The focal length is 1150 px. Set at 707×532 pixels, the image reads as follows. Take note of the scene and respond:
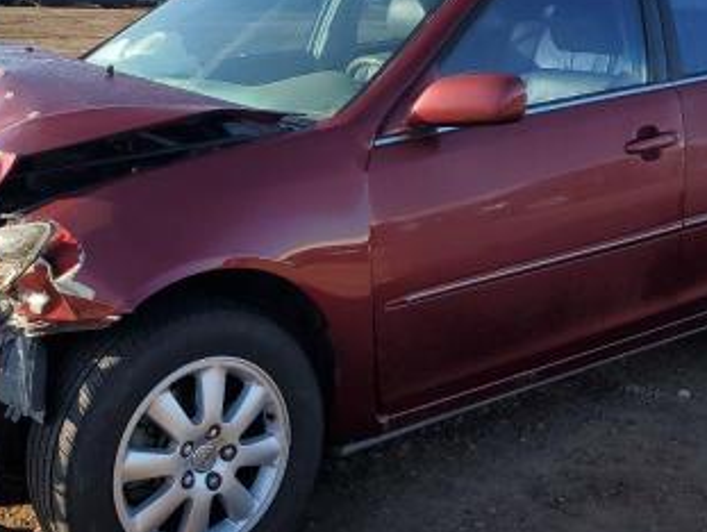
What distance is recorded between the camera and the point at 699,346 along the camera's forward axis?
488cm

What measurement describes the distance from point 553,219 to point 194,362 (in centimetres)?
126

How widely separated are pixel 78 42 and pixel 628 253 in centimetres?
2298

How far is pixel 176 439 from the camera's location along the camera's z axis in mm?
2852

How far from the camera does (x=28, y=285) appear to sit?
2628mm

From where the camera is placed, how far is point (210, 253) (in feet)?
9.20

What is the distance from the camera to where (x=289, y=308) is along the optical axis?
3.12 m

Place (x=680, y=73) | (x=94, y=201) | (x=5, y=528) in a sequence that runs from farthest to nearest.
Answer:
(x=680, y=73) > (x=5, y=528) > (x=94, y=201)

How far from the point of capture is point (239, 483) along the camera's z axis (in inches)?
118

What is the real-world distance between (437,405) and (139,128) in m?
1.23

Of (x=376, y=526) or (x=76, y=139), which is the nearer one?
(x=76, y=139)

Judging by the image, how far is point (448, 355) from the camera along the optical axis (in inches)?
134

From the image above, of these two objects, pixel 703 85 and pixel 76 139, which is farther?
pixel 703 85

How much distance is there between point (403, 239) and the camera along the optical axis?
3.19m

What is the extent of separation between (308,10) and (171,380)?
1.60 meters

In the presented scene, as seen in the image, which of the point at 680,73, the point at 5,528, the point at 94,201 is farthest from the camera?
the point at 680,73

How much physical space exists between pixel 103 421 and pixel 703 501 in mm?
1873

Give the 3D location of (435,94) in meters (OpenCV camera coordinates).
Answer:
(0.22, -0.47, 3.16)

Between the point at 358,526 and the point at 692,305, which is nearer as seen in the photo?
the point at 358,526

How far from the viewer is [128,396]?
8.92ft

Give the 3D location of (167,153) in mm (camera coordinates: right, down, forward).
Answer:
(-474, -286, 2902)

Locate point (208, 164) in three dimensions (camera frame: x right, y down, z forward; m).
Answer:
(-0.37, -0.26, 2.89)

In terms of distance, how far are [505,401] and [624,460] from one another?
0.58 m
